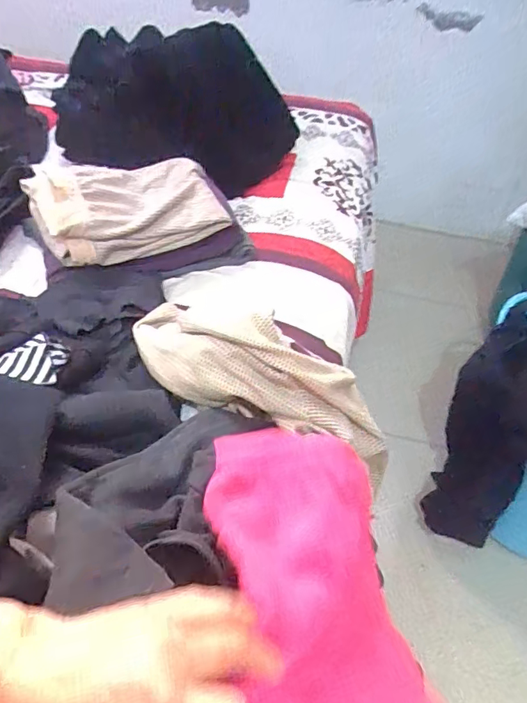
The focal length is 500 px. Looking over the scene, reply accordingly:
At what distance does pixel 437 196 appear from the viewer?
1768 mm

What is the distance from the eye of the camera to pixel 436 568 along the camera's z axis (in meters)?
0.96

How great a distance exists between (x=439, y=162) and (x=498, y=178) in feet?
0.69

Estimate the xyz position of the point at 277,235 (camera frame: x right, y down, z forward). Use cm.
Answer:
(2.6, -22.2, 95.2)

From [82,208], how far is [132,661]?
67.1 cm

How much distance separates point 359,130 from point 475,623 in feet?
3.60

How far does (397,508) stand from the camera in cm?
102.4

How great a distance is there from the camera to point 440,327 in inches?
57.12

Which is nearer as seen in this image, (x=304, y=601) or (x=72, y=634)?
(x=72, y=634)

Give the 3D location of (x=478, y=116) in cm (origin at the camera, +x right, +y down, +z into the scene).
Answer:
(70.0, -76.5, 162.5)

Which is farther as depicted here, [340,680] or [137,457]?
[137,457]

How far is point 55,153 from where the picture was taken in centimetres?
109.7

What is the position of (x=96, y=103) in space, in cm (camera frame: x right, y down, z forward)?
(-33.9, -50.2, 101.0)

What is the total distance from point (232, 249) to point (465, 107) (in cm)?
120.6

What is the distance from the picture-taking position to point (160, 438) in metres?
0.52

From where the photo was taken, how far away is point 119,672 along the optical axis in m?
0.25

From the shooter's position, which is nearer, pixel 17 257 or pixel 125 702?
pixel 125 702

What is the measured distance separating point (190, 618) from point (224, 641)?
0.91 inches

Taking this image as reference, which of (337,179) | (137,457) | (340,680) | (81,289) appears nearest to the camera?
(340,680)

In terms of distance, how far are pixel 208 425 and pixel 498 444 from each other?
0.65 meters

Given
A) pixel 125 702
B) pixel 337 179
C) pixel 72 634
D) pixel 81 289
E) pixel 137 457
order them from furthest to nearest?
pixel 337 179 > pixel 81 289 > pixel 137 457 > pixel 72 634 > pixel 125 702

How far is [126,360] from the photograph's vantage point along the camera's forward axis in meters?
0.65

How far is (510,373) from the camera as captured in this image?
92.6cm
